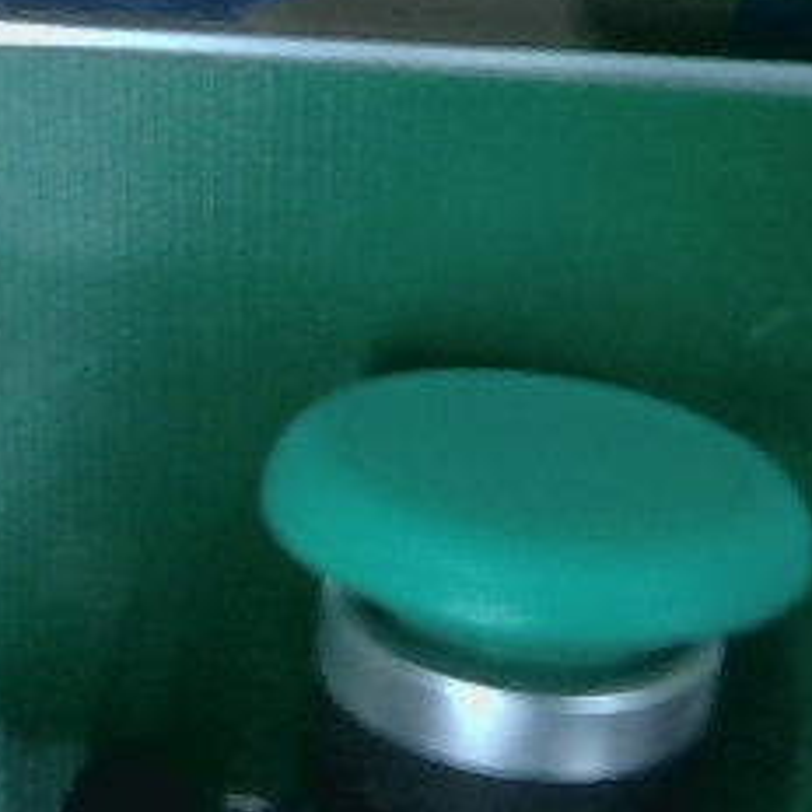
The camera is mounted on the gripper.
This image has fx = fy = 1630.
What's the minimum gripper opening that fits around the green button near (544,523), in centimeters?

2.4 centimeters

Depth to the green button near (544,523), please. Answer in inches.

4.7 inches

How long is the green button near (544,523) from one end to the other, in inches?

1.6 inches

